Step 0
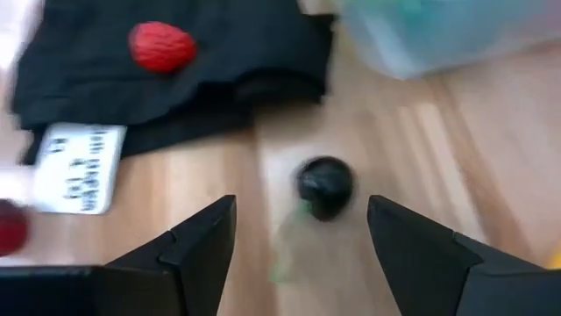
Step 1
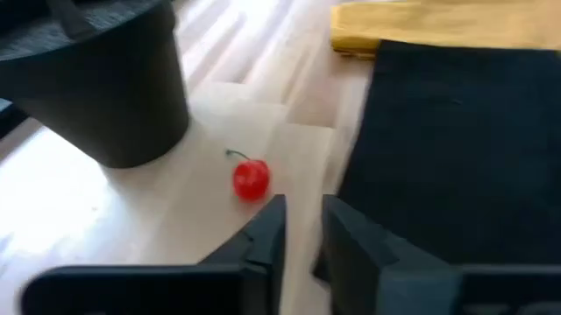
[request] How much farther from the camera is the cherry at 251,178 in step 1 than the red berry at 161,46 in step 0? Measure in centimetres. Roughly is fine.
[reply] 3 centimeters
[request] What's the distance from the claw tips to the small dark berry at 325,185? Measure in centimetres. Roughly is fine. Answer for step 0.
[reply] 1 centimeter
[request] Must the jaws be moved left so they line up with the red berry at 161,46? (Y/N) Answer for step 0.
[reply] Y
